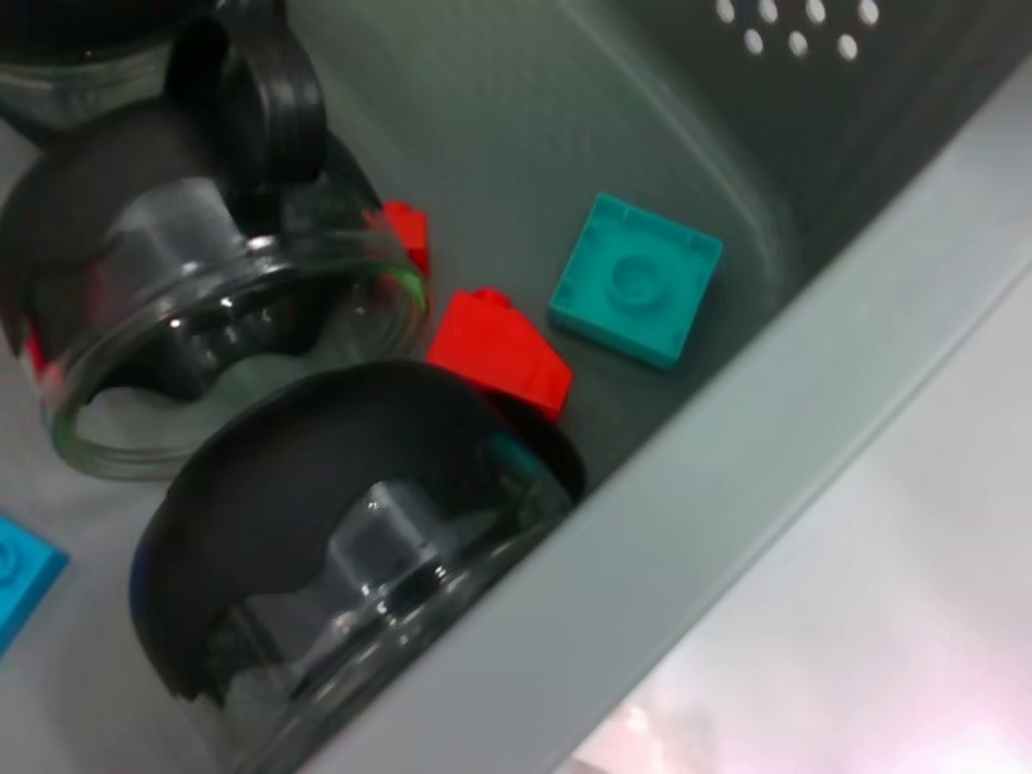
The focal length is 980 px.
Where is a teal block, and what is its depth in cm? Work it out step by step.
Position in the image: (639, 282)
Opposite edges: (608, 346), (661, 217)
Span in the image = √((661 − 608)² + (346 − 217)²) = 139 px
Real span ≈ 3.4 cm
Depth = focal length × real span ÷ span in the image = 980 × 3.4 ÷ 139 = 24.0 cm
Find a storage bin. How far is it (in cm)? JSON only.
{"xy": [726, 532], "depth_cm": 6.8}
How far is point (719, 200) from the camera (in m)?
0.245
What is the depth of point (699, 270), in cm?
23.3
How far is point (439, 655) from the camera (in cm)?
6.5
